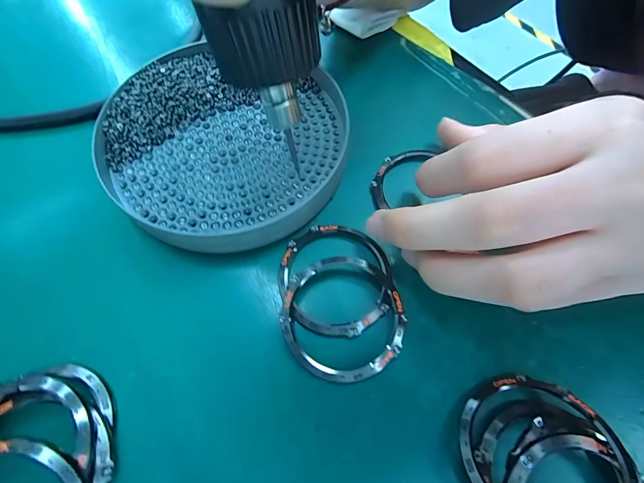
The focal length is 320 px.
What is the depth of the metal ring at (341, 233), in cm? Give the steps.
Opposite edges: (278, 281), (391, 281)
Actual size ≈ 4.8 cm
Size in the image = 391 − 278 = 113 px
Depth = focal length × actual size ÷ size in the image = 320 × 4.8 ÷ 113 = 13.6 cm
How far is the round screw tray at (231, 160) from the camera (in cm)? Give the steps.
Opposite edges: (92, 147), (347, 147)
Actual size ≈ 12.2 cm
Size in the image = 347 − 92 = 255 px
Depth = focal length × actual size ÷ size in the image = 320 × 12.2 ÷ 255 = 15.3 cm
